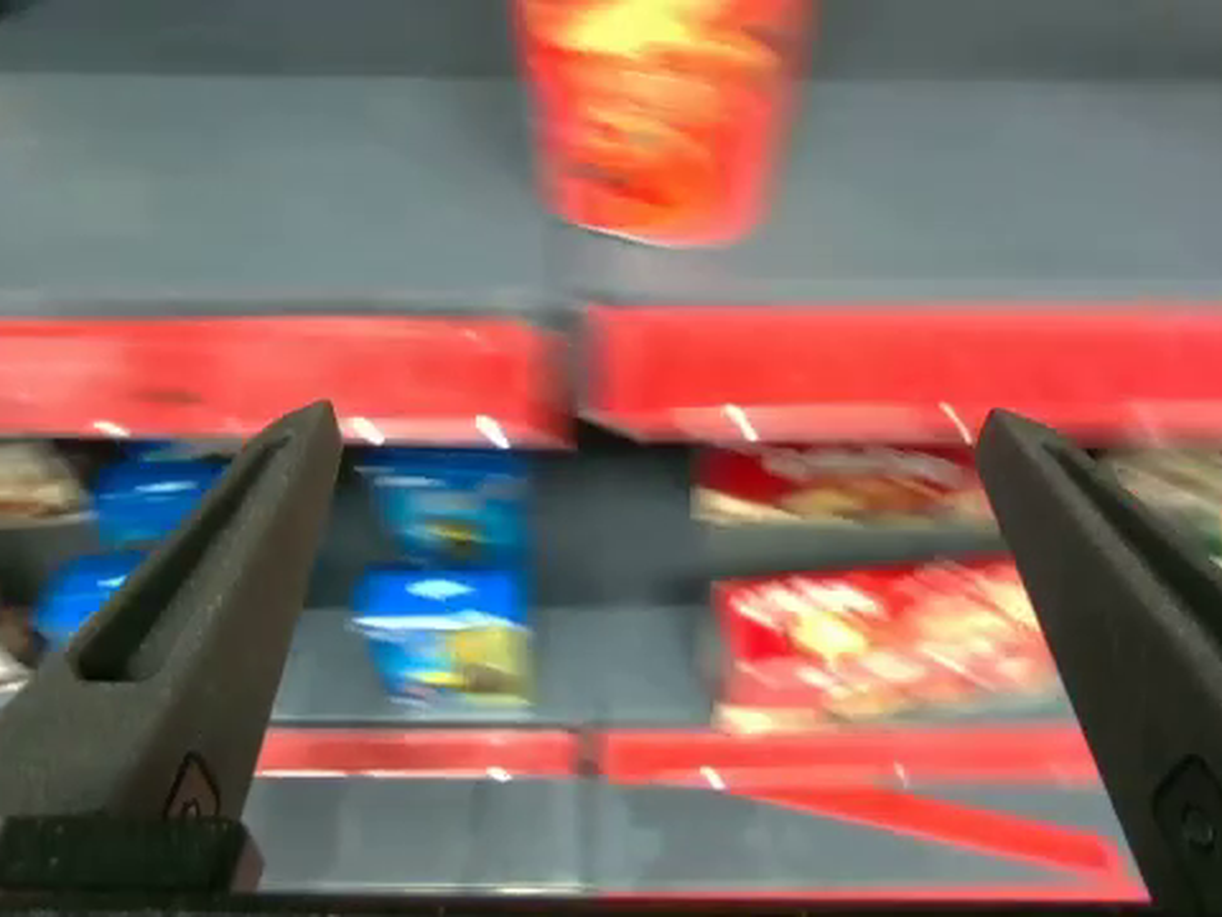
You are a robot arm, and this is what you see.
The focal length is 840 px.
width of the blue box @ (441, 620)?
(1) 0.009 m
(2) 0.020 m
(3) 0.044 m
(4) 0.096 m
4
